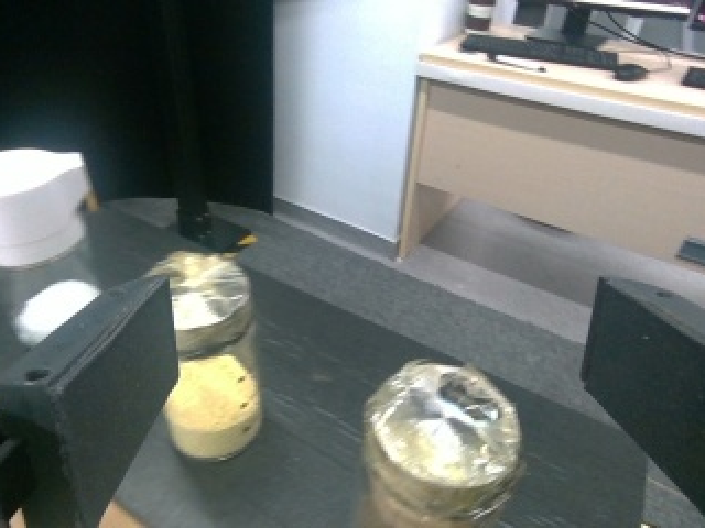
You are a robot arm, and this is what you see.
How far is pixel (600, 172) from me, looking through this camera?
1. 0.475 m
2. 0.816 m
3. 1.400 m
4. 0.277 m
3
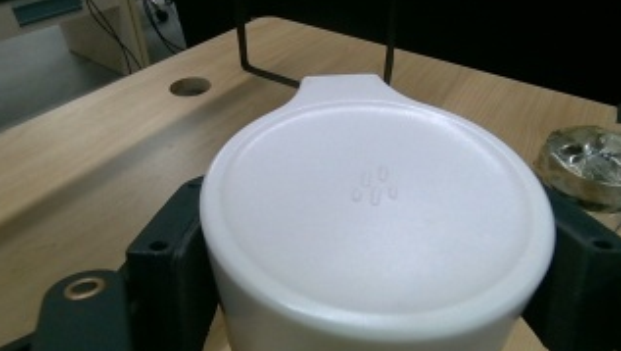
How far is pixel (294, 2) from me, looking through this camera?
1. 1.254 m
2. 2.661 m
1
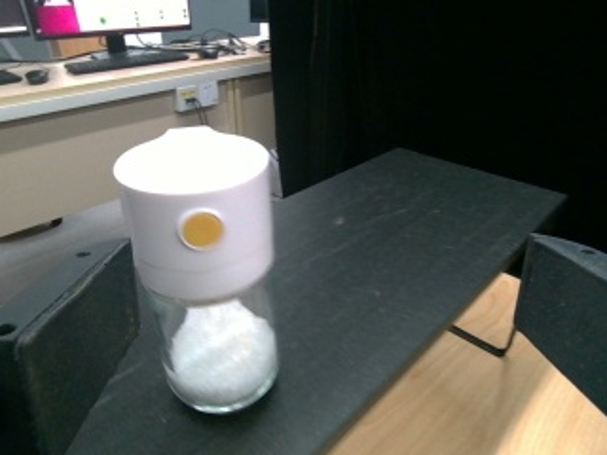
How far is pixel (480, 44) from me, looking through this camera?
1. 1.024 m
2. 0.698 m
1
